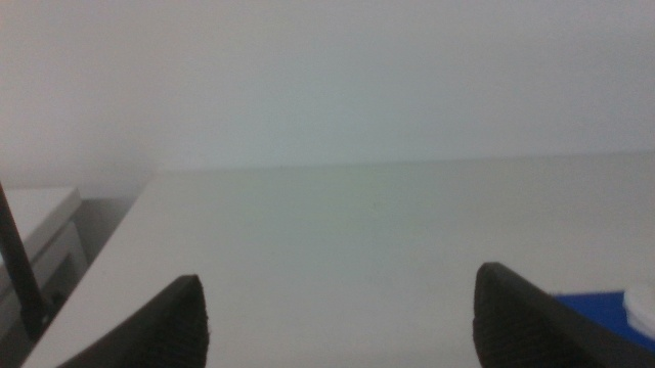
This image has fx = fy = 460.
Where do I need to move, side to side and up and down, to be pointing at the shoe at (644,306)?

Right: 249 millimeters, down: 151 millimeters.

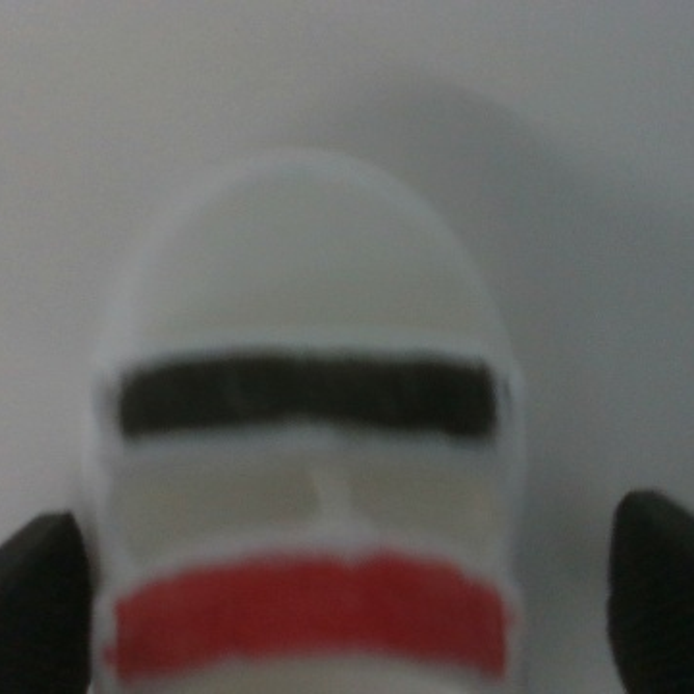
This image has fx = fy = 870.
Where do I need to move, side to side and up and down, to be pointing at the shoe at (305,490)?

Left: 6 millimeters, up: 23 millimeters.

